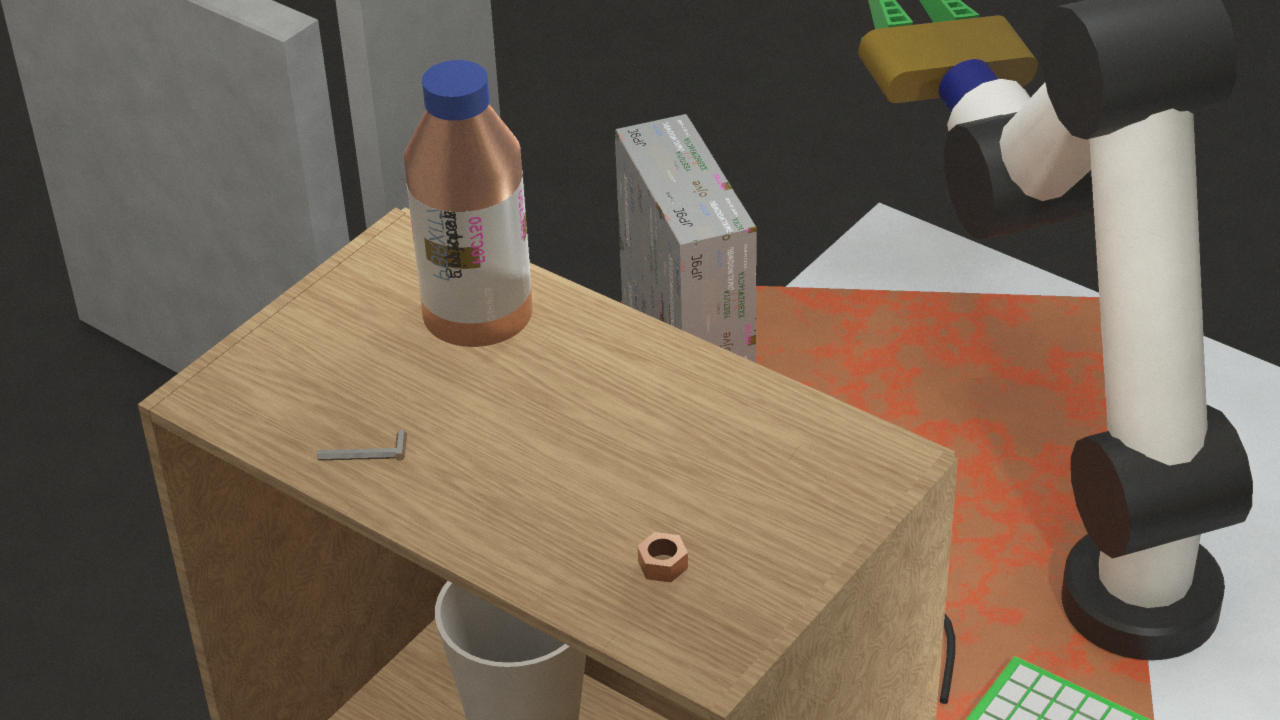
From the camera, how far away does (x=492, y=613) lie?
1.287 metres

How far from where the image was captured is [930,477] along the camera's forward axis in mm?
1029

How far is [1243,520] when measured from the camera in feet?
5.509

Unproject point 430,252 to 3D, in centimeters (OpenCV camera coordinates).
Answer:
(-9.9, -5.1, 107.8)

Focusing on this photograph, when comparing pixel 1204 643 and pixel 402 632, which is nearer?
pixel 402 632

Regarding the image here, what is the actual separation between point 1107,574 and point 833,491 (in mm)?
764

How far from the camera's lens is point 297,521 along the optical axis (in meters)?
1.216

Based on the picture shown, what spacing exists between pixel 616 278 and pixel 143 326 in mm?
697

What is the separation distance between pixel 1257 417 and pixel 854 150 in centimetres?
177.1

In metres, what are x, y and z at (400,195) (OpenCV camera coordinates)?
(-0.351, -0.241, 3.348)

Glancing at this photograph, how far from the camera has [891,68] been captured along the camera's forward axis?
1.851 metres

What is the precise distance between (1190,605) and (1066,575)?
95 millimetres

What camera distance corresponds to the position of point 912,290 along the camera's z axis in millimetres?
2075

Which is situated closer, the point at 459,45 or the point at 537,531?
the point at 537,531

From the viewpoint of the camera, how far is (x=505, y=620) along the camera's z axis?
4.241 ft

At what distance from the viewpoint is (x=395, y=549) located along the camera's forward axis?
3.322 feet

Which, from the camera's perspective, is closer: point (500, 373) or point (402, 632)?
point (500, 373)
